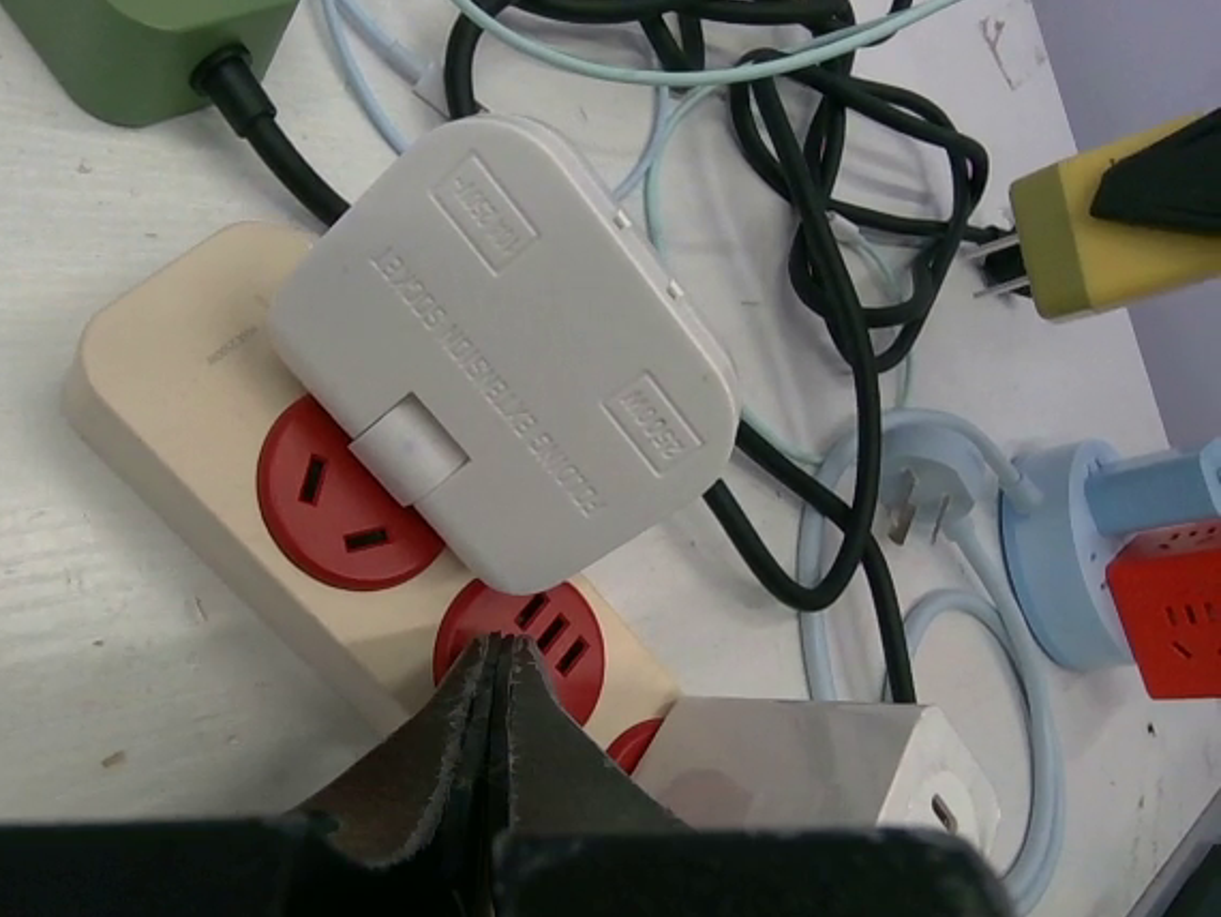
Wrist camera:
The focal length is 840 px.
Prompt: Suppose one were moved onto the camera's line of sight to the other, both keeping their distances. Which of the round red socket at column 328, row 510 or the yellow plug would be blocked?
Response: the yellow plug

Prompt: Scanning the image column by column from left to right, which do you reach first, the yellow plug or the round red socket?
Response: the round red socket

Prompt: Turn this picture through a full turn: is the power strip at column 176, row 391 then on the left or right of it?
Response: left

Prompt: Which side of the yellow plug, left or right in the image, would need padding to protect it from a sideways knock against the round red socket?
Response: left

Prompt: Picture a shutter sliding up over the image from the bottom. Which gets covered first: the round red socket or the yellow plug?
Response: the round red socket

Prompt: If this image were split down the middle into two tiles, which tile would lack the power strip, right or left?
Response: right

